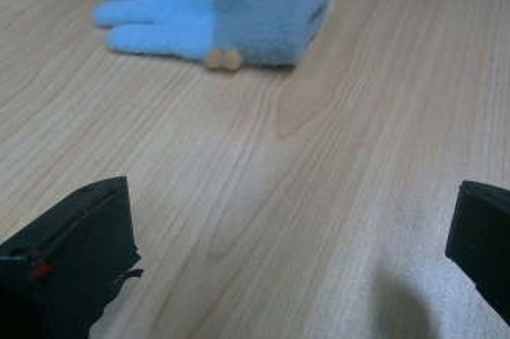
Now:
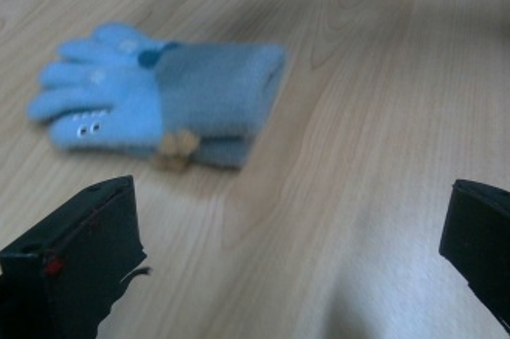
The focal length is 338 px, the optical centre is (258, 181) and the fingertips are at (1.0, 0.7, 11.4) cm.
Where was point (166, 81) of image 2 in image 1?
[221, 3]
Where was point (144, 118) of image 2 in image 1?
[196, 33]
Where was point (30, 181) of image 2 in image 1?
[90, 79]
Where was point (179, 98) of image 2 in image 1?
[230, 19]
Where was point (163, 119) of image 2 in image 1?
[213, 36]
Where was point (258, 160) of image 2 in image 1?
[310, 65]
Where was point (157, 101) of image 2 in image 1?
[210, 19]
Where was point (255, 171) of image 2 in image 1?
[307, 73]
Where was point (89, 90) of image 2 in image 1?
[146, 5]
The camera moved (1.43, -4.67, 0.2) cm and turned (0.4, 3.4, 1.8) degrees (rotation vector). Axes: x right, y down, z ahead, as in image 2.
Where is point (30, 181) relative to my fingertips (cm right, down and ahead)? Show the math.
In image 1: (90, 79)
Lens distortion: small
Corrected for the turn = (90, 79) rotated by (-0.4, -3.4, -1.8) degrees = (61, 84)
Parallax in y = 84 - 181 = -97 px
Pixels from centre = 84 - 181 = -97 px
Depth = (focal length · move down - pixels from centre · move ahead) / parallax = (338 · (-4.67) - (-97) · 0.2) / (-97) = (-1578.46 - (-19.4)) / (-97) = -1559.06 / (-97) = 16.1 cm
Right of the camera = (x - centre x) · depth / focal length = (30 - 258) · 16.1 / 338 = -10.9 cm
Down from the camera = (y - centre y) · depth / focal length = (181 - 181) · 16.1 / 338 = 0.0 cm
From the fingertips = (right, down, depth) - fingertips = (-10.9, 0.0, 16.1) - (1.0, 0.7, 11.4) = (-11.9, -0.7, 4.7) cm
Would closing now pinch that exact spot? no
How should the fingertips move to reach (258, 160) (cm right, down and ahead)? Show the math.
In image 1: (310, 65)
Lens distortion: small
Corrected for the turn = (310, 65) rotated by (-0.4, -3.4, -1.8) degrees = (286, 67)
Parallax in y = 67 - 160 = -93 px
Pixels from centre = 67 - 181 = -114 px
Depth = (focal length · move down - pixels from centre · move ahead) / parallax = (338 · (-4.67) - (-114) · 0.2) / (-93) = (-1578.46 - (-22.8)) / (-93) = -1555.66 / (-93) = 16.7 cm
Right of the camera = (x - centre x) · depth / focal length = (258 - 258) · 16.7 / 338 = 0.0 cm
Down from the camera = (y - centre y) · depth / focal length = (160 - 181) · 16.7 / 338 = -1.0 cm
From the fingertips = (right, down, depth) - fingertips = (0.0, -1.0, 16.7) - (1.0, 0.7, 11.4) = (-1.0, -1.7, 5.3) cm
Would closing now pinch that exact spot? no
